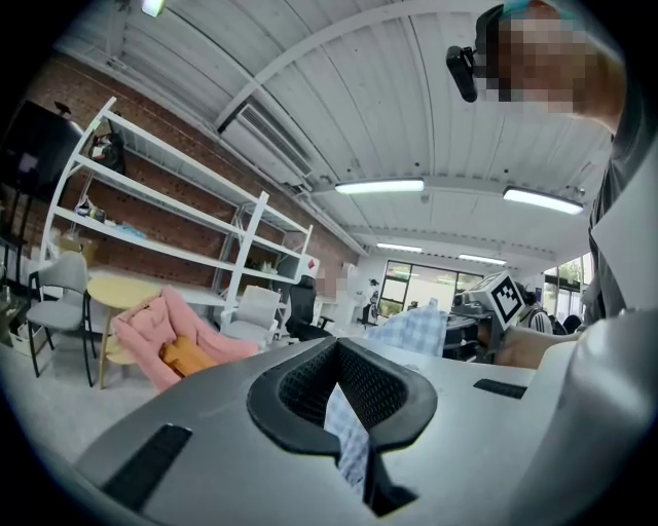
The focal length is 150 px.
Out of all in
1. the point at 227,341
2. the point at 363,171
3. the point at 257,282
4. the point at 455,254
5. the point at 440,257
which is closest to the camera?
the point at 227,341

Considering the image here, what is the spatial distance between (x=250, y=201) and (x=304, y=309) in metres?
1.678

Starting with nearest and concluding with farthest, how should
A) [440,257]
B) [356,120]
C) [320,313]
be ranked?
[356,120] → [320,313] → [440,257]

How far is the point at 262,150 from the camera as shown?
1729mm

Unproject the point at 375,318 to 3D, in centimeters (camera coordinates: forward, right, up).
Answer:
(521.8, 152.7, -202.2)

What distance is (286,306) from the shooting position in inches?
94.29

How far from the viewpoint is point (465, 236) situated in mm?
2990

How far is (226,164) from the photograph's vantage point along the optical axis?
178.8cm

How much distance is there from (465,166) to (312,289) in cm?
273.6

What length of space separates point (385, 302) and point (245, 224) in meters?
5.139

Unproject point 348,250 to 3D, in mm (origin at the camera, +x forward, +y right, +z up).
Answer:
(5435, 543, 421)

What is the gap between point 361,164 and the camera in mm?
2056

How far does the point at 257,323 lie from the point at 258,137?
2344mm

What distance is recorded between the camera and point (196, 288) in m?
1.599

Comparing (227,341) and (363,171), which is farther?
(363,171)

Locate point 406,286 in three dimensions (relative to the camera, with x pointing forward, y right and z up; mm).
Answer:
(5307, 2687, -877)

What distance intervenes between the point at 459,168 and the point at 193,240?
357.3cm

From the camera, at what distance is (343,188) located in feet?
7.005

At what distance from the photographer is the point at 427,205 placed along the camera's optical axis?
252.3 centimetres

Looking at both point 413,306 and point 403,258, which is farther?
point 403,258

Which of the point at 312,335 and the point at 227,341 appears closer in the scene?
the point at 227,341

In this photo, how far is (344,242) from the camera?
514.1cm

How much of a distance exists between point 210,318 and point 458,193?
13.650 ft
